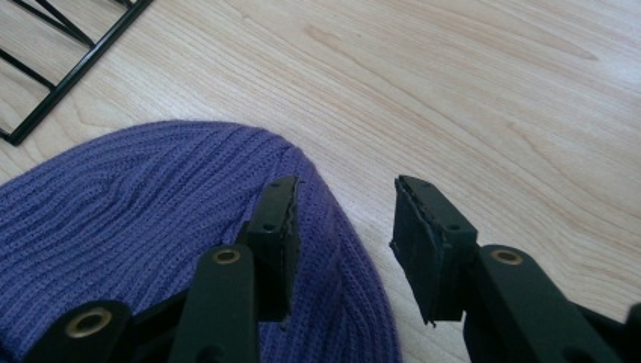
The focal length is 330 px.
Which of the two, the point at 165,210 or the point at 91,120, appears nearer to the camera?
the point at 165,210

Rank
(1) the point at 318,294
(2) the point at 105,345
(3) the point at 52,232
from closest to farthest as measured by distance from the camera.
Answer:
(2) the point at 105,345 < (1) the point at 318,294 < (3) the point at 52,232

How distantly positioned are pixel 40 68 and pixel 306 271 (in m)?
0.188

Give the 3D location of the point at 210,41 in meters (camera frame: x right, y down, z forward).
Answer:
(-0.060, -0.077, 0.179)

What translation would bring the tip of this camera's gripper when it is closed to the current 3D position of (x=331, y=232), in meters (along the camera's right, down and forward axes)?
(-0.004, 0.012, 0.008)

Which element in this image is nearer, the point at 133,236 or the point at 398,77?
the point at 133,236

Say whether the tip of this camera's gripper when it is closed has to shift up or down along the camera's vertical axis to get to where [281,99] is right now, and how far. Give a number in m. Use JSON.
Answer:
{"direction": "up", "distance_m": 0.049}

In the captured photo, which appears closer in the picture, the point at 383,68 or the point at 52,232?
the point at 52,232

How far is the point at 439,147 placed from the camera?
0.158 metres

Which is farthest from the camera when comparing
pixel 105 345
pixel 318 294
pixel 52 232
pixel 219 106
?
pixel 219 106

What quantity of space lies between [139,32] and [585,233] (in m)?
0.246

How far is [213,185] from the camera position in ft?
0.459

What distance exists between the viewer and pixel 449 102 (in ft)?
0.538

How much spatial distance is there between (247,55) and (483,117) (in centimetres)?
12.5

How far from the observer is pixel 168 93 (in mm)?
172

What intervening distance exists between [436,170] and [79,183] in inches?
6.20

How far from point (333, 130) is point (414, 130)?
0.040m

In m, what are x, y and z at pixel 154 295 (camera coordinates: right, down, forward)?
(-0.059, 0.041, 0.117)

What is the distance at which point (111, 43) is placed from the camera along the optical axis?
0.180 m

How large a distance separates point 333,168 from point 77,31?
0.160 metres

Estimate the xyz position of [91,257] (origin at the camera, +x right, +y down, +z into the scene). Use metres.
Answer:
(-0.089, 0.030, 0.127)

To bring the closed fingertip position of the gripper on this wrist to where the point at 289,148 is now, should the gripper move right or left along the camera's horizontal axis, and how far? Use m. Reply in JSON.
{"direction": "left", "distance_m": 0.023}

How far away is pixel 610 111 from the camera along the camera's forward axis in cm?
15.9

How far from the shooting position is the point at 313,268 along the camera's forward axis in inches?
4.23

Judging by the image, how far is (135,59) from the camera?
0.584 ft

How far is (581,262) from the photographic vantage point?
0.462 feet

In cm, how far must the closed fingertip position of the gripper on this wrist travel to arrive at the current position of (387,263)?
4.8
